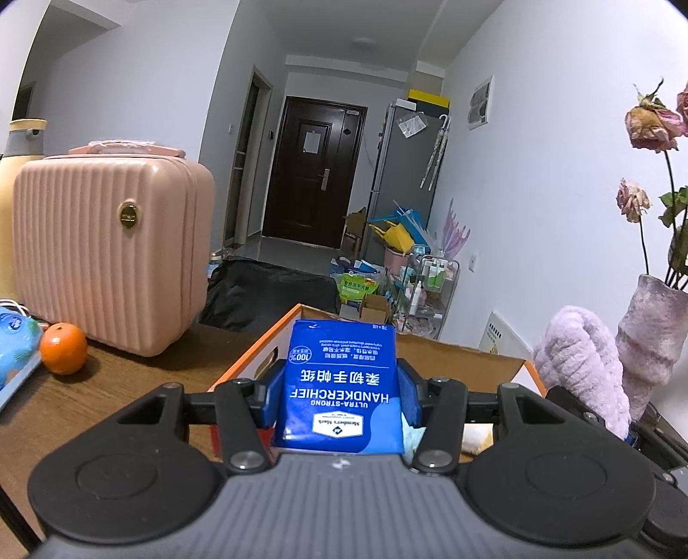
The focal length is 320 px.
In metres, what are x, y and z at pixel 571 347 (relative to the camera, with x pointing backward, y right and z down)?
(-0.152, 0.135, 0.036)

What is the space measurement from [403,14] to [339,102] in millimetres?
1973

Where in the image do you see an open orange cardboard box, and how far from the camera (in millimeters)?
(254, 351), 292 millimeters

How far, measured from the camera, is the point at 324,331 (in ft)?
0.491

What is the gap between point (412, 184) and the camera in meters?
2.712

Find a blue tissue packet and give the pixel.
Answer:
(13, 340)

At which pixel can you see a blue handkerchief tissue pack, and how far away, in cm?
[342, 383], 12.8 cm

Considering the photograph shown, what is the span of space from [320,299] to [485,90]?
1.733 m

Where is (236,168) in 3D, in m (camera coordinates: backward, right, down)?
(-3.326, -1.200, -1.343)

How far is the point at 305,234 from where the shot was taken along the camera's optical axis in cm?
464.5

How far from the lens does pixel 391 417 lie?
0.388ft

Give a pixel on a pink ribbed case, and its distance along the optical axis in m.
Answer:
(108, 258), 0.280 m

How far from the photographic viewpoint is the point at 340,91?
3926mm

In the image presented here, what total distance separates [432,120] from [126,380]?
291.9 centimetres

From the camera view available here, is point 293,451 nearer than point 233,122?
Yes

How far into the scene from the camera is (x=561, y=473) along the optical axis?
0.150 feet

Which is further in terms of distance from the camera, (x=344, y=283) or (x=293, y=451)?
(x=344, y=283)

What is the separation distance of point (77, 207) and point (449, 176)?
8.284 ft

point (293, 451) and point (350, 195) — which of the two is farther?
point (350, 195)

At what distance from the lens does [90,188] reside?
10.02 inches

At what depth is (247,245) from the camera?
3954mm
